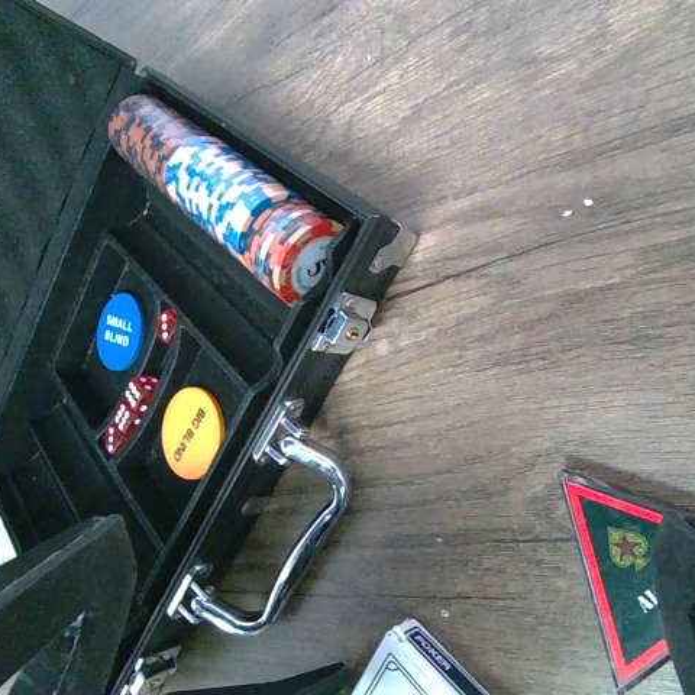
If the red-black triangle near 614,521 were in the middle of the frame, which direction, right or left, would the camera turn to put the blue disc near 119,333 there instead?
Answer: left
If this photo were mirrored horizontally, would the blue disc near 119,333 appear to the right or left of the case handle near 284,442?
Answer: right
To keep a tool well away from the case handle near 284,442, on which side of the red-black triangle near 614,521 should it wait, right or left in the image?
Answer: right
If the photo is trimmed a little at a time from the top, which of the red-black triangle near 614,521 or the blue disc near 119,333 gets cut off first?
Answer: the blue disc
